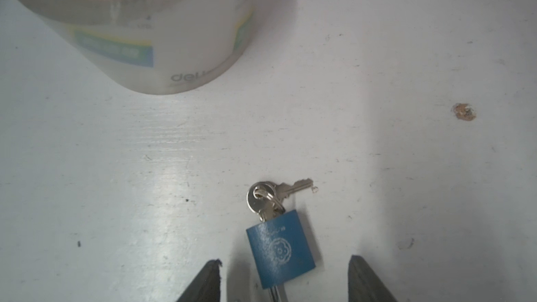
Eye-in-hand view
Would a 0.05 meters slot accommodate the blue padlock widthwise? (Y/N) Y
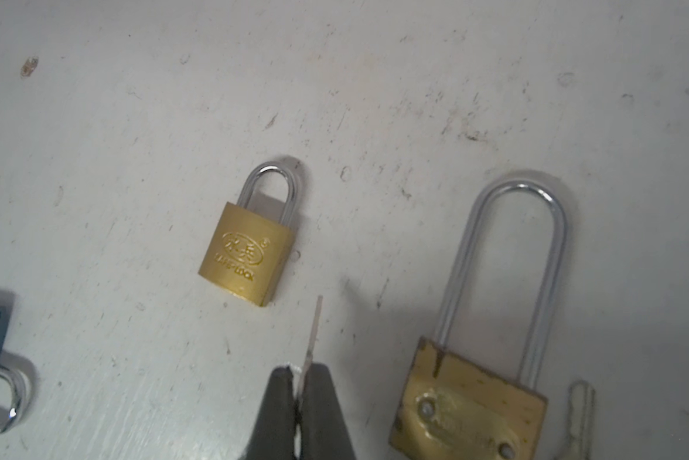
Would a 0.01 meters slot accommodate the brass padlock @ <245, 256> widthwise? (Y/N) N
